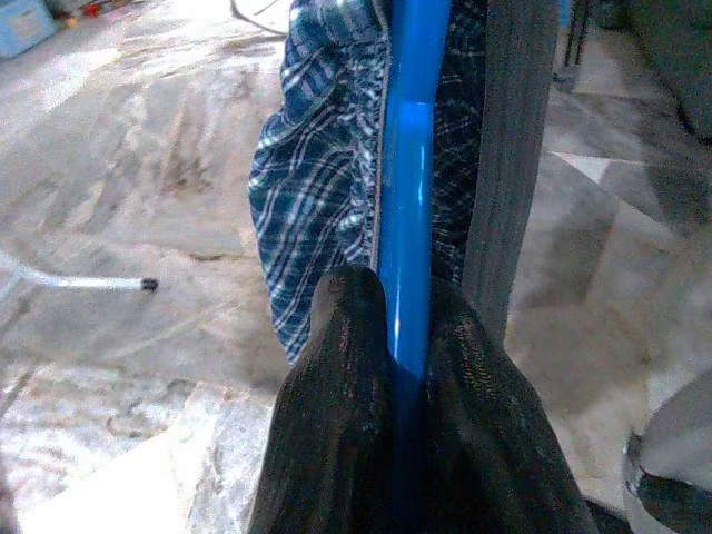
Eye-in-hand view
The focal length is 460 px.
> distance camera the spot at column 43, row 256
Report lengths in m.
1.074 m.
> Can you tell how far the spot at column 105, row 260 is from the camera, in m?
Estimated at 1.046 m.
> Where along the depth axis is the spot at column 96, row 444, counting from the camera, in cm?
78.1 cm from the camera.
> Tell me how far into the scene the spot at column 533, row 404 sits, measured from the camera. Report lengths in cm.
It's 6.3 cm away.
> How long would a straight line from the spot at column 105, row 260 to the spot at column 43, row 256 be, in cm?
16.5 cm
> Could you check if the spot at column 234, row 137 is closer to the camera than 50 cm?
No.
